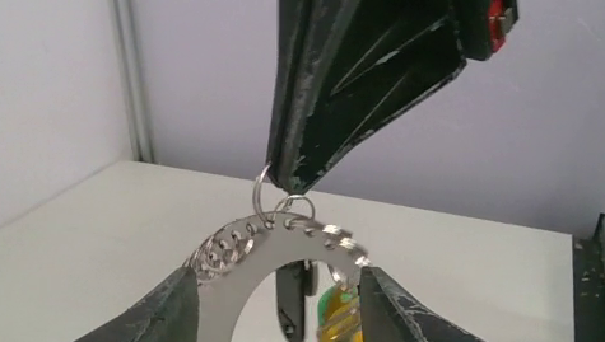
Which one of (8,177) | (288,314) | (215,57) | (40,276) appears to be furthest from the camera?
(215,57)

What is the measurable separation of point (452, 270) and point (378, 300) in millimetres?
530

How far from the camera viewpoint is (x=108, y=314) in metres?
0.548

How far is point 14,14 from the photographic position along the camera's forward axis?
705mm

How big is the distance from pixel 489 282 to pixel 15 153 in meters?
0.623

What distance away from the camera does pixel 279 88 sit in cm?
18.6

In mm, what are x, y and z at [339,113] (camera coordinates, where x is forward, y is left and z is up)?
(189, -12, 19)

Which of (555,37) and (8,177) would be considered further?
(8,177)

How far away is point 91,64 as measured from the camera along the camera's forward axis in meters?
0.842

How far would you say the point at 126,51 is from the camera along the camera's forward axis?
2.926 ft

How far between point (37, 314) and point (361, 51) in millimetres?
503

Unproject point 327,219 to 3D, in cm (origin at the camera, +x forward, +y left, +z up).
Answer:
(73.2, -3.3, -6.5)

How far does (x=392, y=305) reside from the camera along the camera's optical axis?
11.1cm

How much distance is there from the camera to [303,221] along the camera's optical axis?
0.185 metres

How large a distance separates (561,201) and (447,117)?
188mm

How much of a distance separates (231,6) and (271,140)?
2.215 ft

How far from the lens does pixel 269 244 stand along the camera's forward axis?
0.614 ft

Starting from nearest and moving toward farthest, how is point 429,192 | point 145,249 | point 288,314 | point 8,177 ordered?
point 288,314
point 145,249
point 8,177
point 429,192

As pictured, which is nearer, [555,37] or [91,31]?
[555,37]

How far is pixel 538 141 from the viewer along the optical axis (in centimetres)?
72.4

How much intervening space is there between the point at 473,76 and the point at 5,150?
618 mm

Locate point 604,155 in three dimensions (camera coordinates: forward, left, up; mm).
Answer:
(701, -378, 18)
